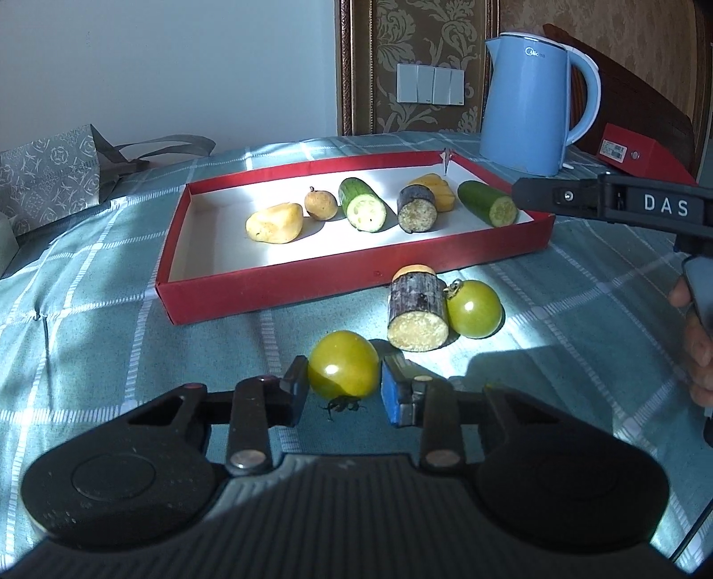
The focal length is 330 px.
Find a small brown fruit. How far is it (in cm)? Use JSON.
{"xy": [320, 204], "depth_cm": 28.4}
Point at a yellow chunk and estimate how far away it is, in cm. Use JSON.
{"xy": [274, 222], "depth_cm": 25.5}
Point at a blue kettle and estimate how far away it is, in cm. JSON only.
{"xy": [530, 103], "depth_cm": 39.7}
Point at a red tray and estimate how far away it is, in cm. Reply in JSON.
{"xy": [311, 285], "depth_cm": 20.5}
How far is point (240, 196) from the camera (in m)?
0.332
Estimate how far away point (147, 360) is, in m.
0.173
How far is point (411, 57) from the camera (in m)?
0.578
